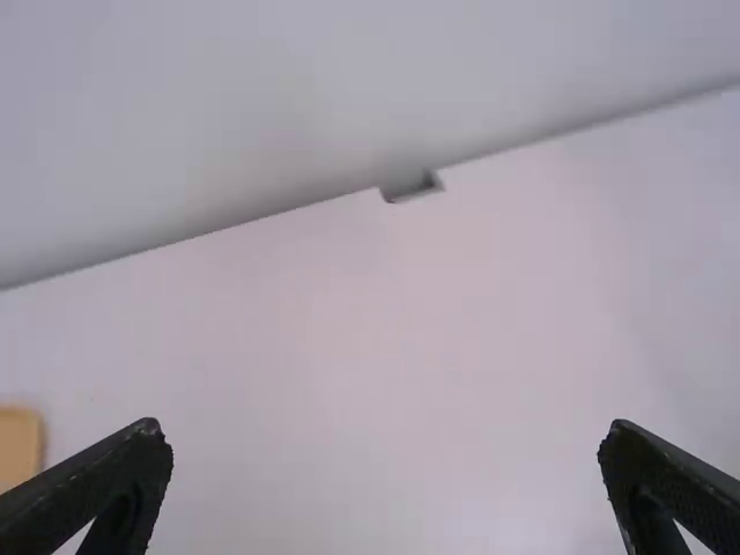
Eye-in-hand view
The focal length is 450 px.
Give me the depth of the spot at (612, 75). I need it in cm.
about 50.3 cm
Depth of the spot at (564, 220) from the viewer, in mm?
about 450 mm
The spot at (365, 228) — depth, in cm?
about 45.2 cm
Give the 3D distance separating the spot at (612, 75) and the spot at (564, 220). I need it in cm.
about 19.5 cm
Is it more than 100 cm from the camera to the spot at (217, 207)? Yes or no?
no
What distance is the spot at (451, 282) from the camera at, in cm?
about 41.2 cm
